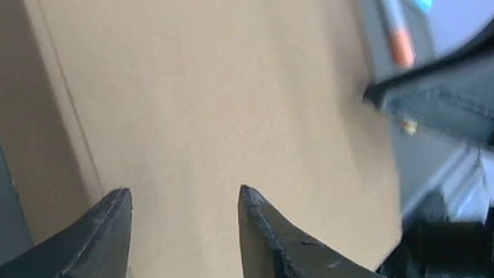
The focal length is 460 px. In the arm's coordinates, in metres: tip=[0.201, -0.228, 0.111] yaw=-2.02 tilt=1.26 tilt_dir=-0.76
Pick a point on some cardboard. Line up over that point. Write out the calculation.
Cardboard: pixel (178, 62)
Spot straight below the gripper: (125, 207)
Error right in the picture ~ 0.021 m
Error up in the picture ~ 0.064 m
Picture right, in the arm's axes = (cos(yaw), sin(yaw)) = (cos(-2.02), sin(-2.02)) = (-0.434, -0.901)
Picture up, in the arm's axes = (-sin(yaw), cos(yaw)) = (0.901, -0.434)
Move = error right * picture right + error up * picture up = 0.021 * (-0.434, -0.901) + 0.064 * (0.901, -0.434) = (0.049, -0.047) m
Goal = tip + move = (0.201, -0.228) + (0.049, -0.047) = (0.250, -0.275) m
Length of the move = sqrt(0.049**2 + (-0.047)**2) = 0.068 m
Already lined up (within 0.02 m)? 0.068 >= 0.02, so no
